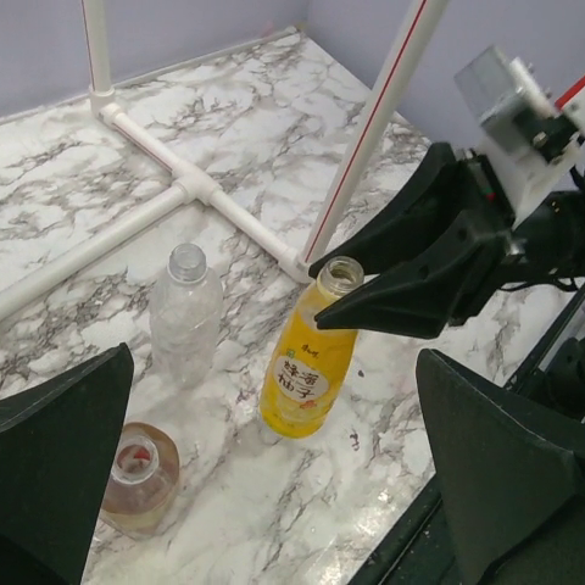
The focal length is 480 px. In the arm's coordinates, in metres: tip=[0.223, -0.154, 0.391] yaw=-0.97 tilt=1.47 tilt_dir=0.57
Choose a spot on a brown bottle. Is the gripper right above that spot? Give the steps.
Brown bottle: at (139, 482)
Going straight down, the gripper lands at: (190, 532)
Error right in the image ≈ -0.045 m
Error up in the image ≈ 0.007 m
Image right, in the arm's axes = (cos(yaw), sin(yaw)) = (cos(-0.97), sin(-0.97)) = (0.565, -0.825)
Image up, in the arm's axes = (-sin(yaw), cos(yaw)) = (0.825, 0.565)
Move = error right × image right + error up × image up = -0.045 × (0.565, -0.825) + 0.007 × (0.825, 0.565) = (-0.020, 0.041) m
Target = tip + move = (0.223, -0.154) + (-0.020, 0.041) = (0.203, -0.113) m
Length of the move = √((-0.020)² + 0.041²) = 0.046 m
Lined up (within 0.02 m)? 0.046 ≥ 0.02, so no
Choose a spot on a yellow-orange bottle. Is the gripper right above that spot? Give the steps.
Yellow-orange bottle: at (310, 367)
Going straight down, the gripper lands at: (190, 532)
Error right in the image ≈ 0.065 m
Error up in the image ≈ 0.090 m
Image right, in the arm's axes = (cos(yaw), sin(yaw)) = (cos(-0.97), sin(-0.97)) = (0.565, -0.825)
Image up, in the arm's axes = (-sin(yaw), cos(yaw)) = (0.825, 0.565)
Move = error right × image right + error up × image up = 0.065 × (0.565, -0.825) + 0.090 × (0.825, 0.565) = (0.111, -0.003) m
Target = tip + move = (0.223, -0.154) + (0.111, -0.003) = (0.334, -0.157) m
Length of the move = √(0.111² + (-0.003)²) = 0.111 m
Lined up (within 0.02 m)? 0.111 ≥ 0.02, so no
